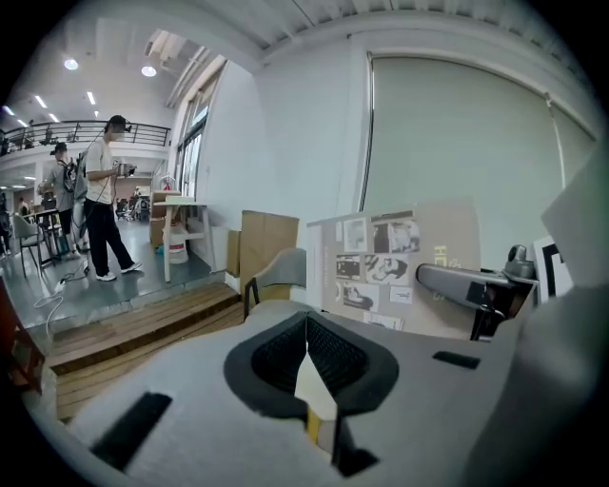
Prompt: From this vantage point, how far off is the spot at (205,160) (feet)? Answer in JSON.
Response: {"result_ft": 5.6}

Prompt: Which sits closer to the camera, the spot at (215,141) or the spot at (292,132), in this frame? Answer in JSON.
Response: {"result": "spot at (292,132)"}

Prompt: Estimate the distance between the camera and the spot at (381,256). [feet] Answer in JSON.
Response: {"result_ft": 0.6}

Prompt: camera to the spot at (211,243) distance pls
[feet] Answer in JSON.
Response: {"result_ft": 4.4}

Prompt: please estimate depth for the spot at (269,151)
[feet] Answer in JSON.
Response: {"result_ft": 3.5}

